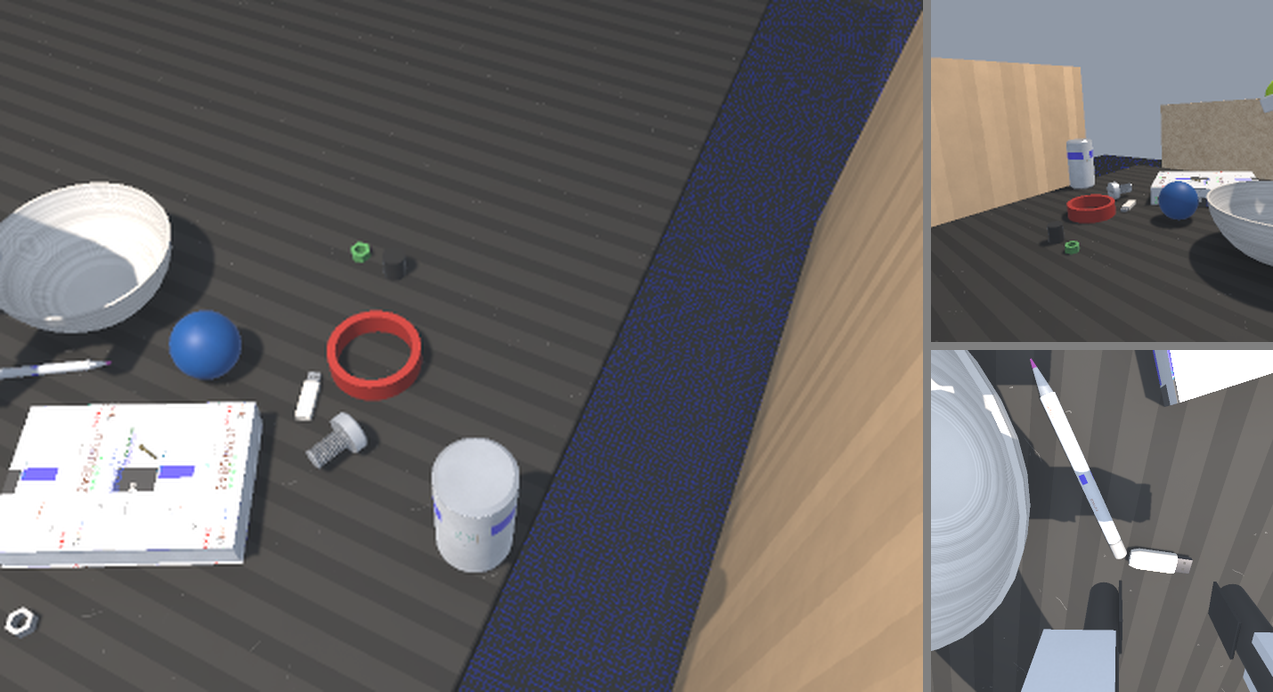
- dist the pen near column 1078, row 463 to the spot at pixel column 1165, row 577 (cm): 11
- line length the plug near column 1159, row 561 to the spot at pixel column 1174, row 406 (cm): 10
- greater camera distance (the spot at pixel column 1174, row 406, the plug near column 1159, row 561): plug near column 1159, row 561
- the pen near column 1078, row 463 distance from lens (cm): 16
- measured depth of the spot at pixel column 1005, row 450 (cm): 15
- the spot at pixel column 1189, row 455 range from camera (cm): 17
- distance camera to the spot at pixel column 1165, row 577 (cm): 20
